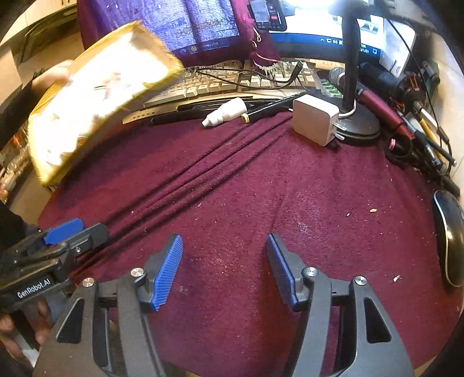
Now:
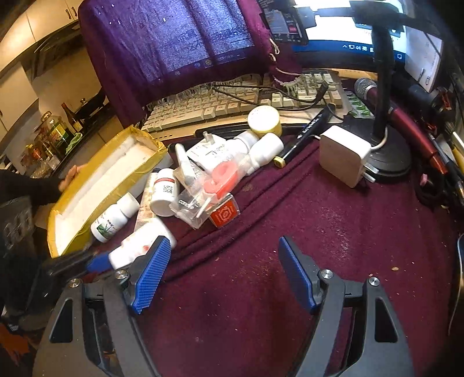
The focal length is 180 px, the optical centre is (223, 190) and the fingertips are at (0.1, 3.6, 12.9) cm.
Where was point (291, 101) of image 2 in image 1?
[268, 82]
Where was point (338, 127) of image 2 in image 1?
[310, 96]
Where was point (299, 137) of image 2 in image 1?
[272, 103]
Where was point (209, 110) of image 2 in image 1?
[191, 89]
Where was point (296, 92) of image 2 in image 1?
[274, 75]
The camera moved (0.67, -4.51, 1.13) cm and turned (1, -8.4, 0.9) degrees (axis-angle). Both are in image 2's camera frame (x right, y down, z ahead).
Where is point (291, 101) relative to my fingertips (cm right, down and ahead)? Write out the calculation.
Match in image 1: (268, 82)
Lens distortion: too large to triangulate
Depth by eye ≈ 24.0 cm
Right of the camera ≈ 10.5 cm
Down from the camera ≈ -13.9 cm
From the fingertips = (right, down, depth) − fingertips = (10.5, -13.9, 24.0) − (0.1, 3.6, 12.9) = (10.4, -17.5, 11.1) cm
If I closed now, would that point be between the fingertips? no
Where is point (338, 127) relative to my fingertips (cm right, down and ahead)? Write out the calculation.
Match in image 1: (310, 96)
Lens distortion: too large to triangulate
Depth by eye ≈ 14.3 cm
Right of the camera ≈ 11.4 cm
Down from the camera ≈ -6.2 cm
From the fingertips = (right, down, depth) − fingertips = (11.4, -6.2, 14.3) − (0.1, 3.6, 12.9) = (11.3, -9.8, 1.4) cm
If I closed now, would that point be between the fingertips? no
